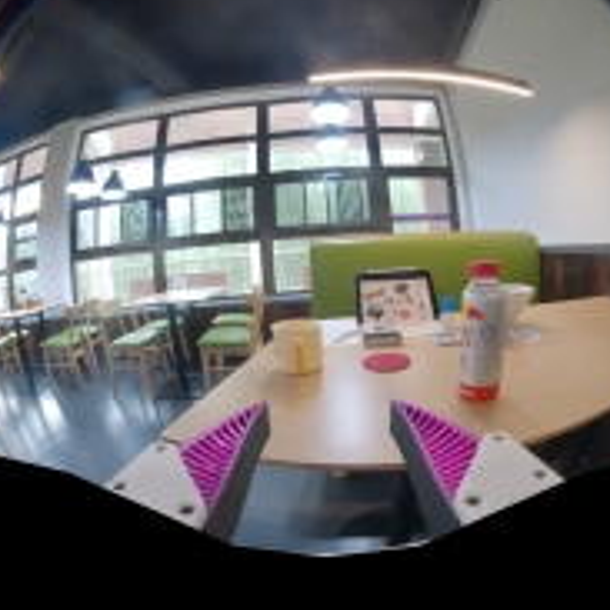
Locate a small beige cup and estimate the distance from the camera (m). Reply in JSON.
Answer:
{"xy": [298, 345], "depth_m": 0.491}

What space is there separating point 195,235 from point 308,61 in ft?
7.475

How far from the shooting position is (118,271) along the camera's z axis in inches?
116.36

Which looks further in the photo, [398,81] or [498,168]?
[398,81]

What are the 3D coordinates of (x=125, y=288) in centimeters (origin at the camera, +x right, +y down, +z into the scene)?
(-216.4, -17.1, 299.5)

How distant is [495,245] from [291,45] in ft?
8.628

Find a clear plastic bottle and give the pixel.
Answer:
[481,331]

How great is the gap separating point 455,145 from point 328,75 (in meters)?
2.222

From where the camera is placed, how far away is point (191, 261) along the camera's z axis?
9.998 feet

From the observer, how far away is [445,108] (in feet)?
8.073

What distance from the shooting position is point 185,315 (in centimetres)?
276.4

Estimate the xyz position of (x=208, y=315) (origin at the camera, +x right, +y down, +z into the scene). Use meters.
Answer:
(-0.973, 0.106, 2.819)

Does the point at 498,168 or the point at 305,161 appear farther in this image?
the point at 305,161

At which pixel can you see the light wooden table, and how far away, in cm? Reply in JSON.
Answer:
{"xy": [321, 401], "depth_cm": 40.2}

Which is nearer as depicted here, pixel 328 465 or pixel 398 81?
pixel 328 465

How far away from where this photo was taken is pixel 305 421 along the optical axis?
35.3cm

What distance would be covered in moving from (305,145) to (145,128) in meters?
2.047

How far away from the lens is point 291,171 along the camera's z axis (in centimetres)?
288.1

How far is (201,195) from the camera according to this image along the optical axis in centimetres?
292.5

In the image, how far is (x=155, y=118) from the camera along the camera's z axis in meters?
2.643
